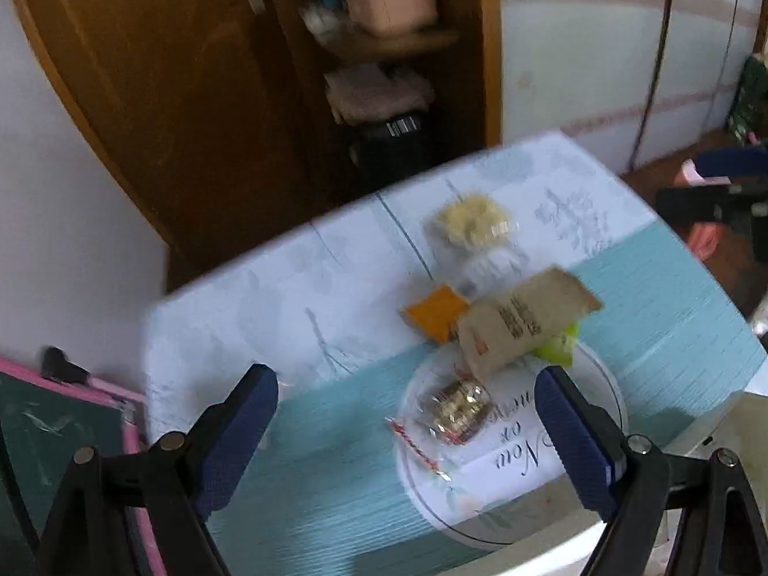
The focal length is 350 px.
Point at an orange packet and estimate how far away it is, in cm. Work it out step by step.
Position in the image: (436, 310)
Edges: (421, 331), (455, 290)
Span in pixels = sqrt((455 - 421)^2 + (331 - 290)^2) = 53 px
Real span ≈ 4.7 cm
Distance = focal length * real span / span in pixels = 350 * 4.7 / 53 = 31.0 cm
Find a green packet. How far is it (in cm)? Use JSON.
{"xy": [559, 345], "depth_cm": 27.3}
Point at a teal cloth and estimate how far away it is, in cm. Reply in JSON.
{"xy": [313, 488], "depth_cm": 25.0}
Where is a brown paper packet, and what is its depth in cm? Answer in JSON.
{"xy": [522, 322], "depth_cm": 28.0}
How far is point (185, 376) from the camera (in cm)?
32.4
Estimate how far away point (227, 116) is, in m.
1.083
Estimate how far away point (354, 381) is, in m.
0.301
